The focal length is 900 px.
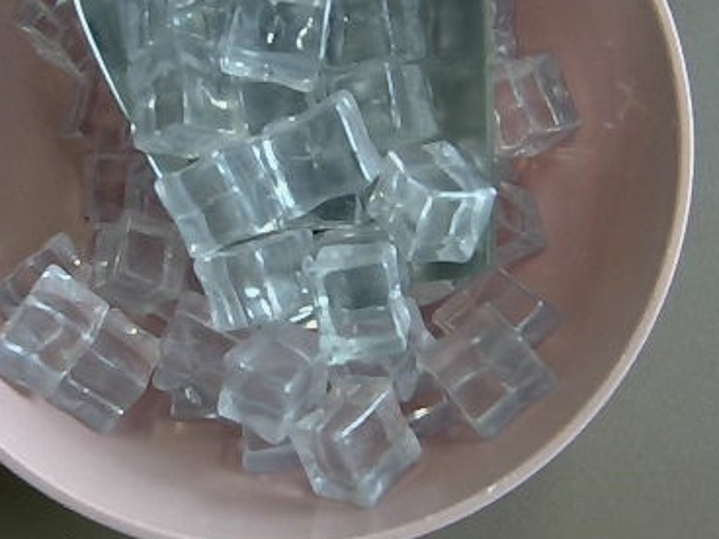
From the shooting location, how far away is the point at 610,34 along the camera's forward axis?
0.244 m

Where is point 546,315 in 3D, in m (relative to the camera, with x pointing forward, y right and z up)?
(0.255, 0.051, -0.012)

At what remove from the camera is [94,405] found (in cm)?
23.7

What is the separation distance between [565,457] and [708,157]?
11.6 centimetres

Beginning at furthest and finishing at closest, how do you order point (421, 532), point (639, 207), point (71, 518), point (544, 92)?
point (71, 518)
point (544, 92)
point (639, 207)
point (421, 532)

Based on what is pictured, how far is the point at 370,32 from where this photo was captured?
226 millimetres

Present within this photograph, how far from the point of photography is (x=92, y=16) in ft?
0.711

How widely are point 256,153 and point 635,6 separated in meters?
0.102

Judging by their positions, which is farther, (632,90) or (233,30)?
(632,90)

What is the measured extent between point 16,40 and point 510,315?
0.162 m

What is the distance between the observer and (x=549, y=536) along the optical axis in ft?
1.021

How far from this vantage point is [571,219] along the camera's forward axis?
26.6 centimetres

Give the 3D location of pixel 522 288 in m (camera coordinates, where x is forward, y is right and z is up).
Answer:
(0.259, 0.045, -0.005)

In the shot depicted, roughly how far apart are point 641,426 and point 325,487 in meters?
0.135

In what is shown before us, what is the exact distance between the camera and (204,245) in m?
0.220

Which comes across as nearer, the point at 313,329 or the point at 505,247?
the point at 313,329

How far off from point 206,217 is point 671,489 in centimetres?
19.3

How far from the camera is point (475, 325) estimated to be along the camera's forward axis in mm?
238

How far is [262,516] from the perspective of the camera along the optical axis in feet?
0.732

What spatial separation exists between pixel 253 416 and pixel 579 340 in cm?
8.5

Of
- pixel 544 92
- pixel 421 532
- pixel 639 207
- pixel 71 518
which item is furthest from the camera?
pixel 71 518

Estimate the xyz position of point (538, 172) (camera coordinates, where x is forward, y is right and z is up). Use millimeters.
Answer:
(280, 54, 29)

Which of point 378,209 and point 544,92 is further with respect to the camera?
point 544,92
